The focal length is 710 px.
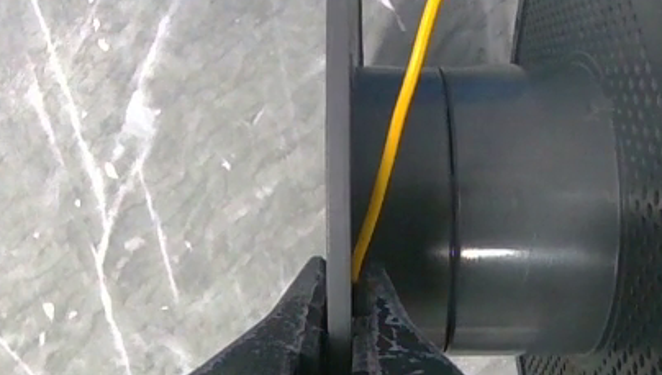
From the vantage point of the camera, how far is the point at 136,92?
0.30 meters

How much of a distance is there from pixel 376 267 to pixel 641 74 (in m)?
0.07

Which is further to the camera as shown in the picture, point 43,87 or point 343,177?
point 43,87

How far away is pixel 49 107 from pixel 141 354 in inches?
4.43

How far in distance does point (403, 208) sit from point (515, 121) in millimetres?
35

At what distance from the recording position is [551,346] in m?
0.17

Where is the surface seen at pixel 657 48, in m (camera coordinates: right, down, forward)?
(0.069, -0.029, 0.143)

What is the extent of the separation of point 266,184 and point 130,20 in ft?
0.29

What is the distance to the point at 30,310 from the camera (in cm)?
31.5

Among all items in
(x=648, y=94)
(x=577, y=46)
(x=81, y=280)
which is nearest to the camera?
(x=648, y=94)

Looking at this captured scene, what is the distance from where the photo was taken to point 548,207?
161mm

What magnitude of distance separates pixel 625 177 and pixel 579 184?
10 millimetres

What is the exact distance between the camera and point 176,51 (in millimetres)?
299

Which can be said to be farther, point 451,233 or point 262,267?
point 262,267

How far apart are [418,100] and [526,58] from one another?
0.219ft

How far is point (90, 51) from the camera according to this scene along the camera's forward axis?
0.30m

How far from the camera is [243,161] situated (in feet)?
0.99

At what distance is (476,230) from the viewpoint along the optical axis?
162 mm

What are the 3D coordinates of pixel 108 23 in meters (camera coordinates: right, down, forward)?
(-0.091, -0.068, 0.299)

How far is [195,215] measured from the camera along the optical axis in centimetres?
30.6

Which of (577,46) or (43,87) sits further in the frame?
(43,87)

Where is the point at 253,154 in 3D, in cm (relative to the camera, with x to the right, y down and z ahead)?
(-3.2, -1.4, 30.1)

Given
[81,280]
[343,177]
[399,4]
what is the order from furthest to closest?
1. [81,280]
2. [399,4]
3. [343,177]
